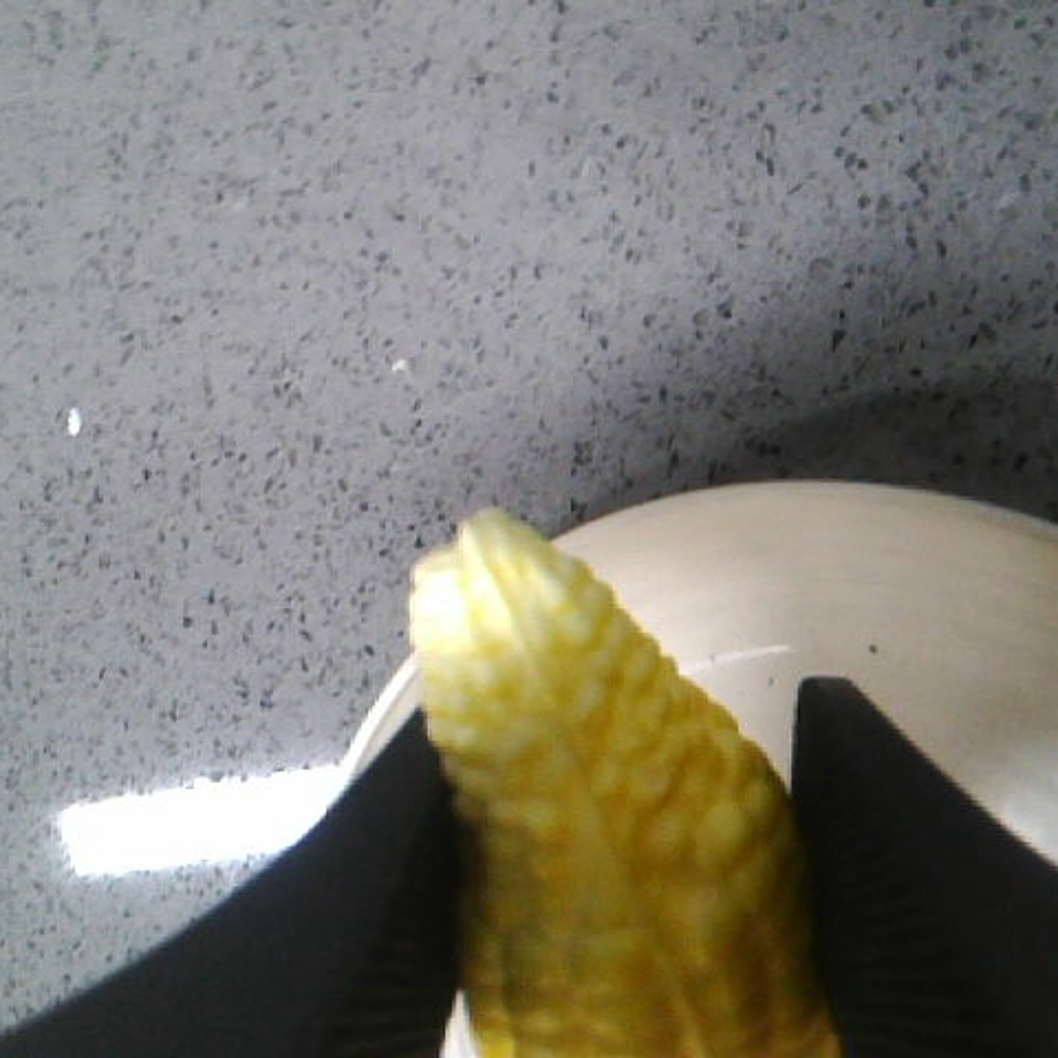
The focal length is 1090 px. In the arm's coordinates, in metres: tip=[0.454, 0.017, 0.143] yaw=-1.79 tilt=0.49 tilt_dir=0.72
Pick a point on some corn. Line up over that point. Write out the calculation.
Corn: at (633, 902)
Where the gripper would land: (640, 754)
Gap right in the picture ~ 0.008 m
Gap up in the picture ~ -0.004 m
Picture right, in the arm's axes = (cos(yaw), sin(yaw)) = (cos(-1.79), sin(-1.79)) = (-0.217, -0.976)
Picture up, in the arm's axes = (-sin(yaw), cos(yaw)) = (0.976, -0.217)
Move = gap right * picture right + gap up * picture up = 0.008 * (-0.217, -0.976) + (-0.004) * (0.976, -0.217) = (-0.006, -0.007) m
New position = tip + move = (0.454, 0.017) + (-0.006, -0.007) = (0.448, 0.010) m
Distance to move = sqrt((-0.006)**2 + (-0.007)**2) = 0.009 m
Lined up before the move (within 0.02 m)? 0.009 < 0.02, so yes
